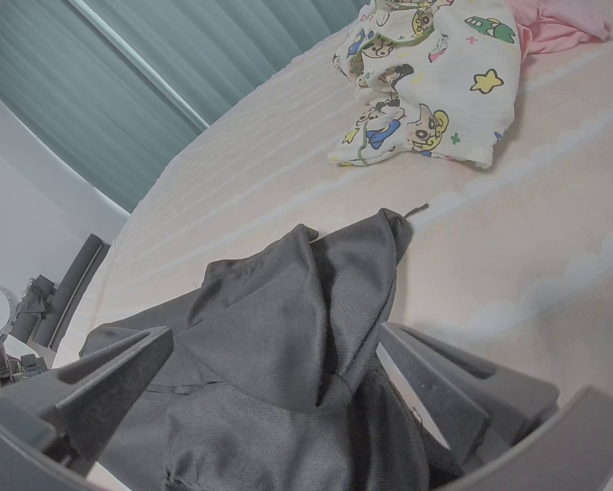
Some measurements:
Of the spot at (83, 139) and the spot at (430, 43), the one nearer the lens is the spot at (430, 43).
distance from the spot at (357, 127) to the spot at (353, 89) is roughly 17.0 centimetres
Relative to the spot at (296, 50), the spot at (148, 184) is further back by 73.5 centimetres.
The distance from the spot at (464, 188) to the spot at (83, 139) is 252.5 centimetres.
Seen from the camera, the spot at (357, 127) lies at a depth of 21.0 centimetres.
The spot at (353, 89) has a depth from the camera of 31.5 centimetres.
